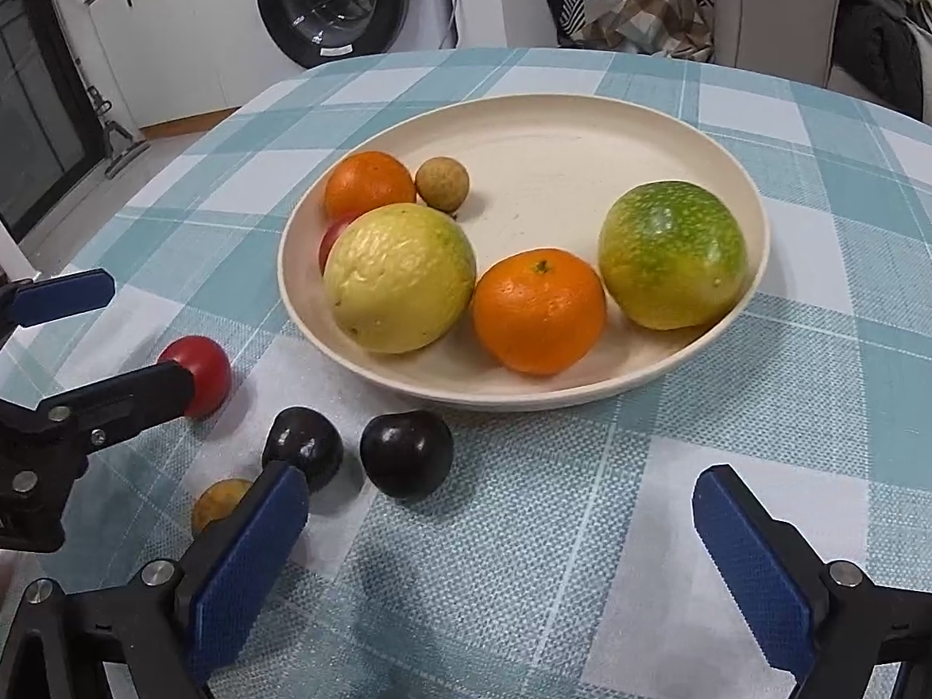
direction to move the pale yellow round fruit at (400, 278) to reach the green-and-yellow mottled fruit at (672, 254), left or right: right
Pushing the green-and-yellow mottled fruit at (672, 254) to the small brown fruit at (443, 184) moves it, in depth from the camera, farther
direction to move the small brown fruit at (443, 184) to reach the small yellowish fruit at (219, 500), left or right: left
